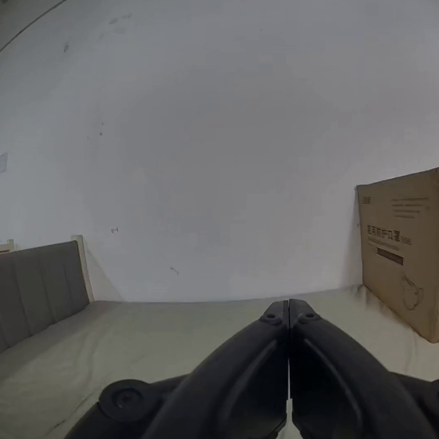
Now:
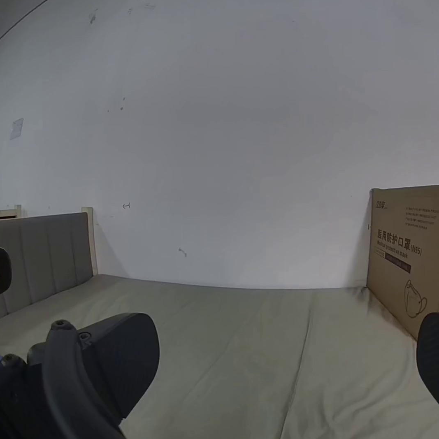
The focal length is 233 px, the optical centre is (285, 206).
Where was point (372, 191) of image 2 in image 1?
[357, 187]
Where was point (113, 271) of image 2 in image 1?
[109, 297]
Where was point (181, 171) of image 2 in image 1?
[164, 190]
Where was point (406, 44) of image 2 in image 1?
[375, 38]
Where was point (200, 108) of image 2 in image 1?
[177, 125]
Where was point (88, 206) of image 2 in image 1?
[78, 234]
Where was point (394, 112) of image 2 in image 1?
[370, 107]
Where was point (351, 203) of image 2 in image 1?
[337, 202]
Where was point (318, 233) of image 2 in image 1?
[308, 237]
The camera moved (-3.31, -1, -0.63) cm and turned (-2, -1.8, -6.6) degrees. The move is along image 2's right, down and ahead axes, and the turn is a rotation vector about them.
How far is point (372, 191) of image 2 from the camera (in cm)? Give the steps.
In image 1: (357, 187)
Lens distortion: small
With the camera's turn undone = (357, 187) rotated by (2, 1.8, 6.6) degrees = (368, 188)
Disparity in x = 368 − 372 = -4 px, too small to triangulate
Depth by eye ≈ 109.9 cm
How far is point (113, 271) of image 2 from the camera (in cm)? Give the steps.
In image 1: (109, 297)
Lens distortion: too large to triangulate
Depth by eye ≈ 105.0 cm
